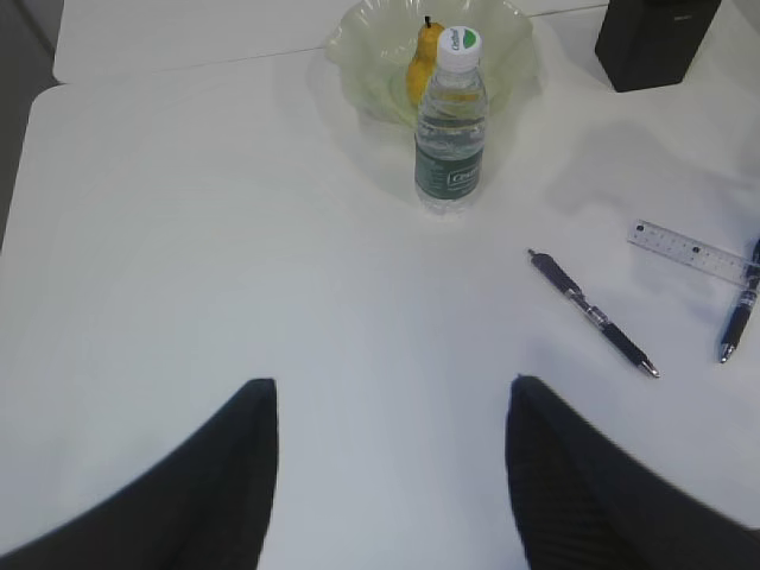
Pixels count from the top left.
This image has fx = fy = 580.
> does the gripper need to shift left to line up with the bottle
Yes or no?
No.
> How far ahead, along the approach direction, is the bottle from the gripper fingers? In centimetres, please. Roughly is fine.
~36 centimetres.
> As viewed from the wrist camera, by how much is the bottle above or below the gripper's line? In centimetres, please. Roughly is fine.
Up 3 centimetres.
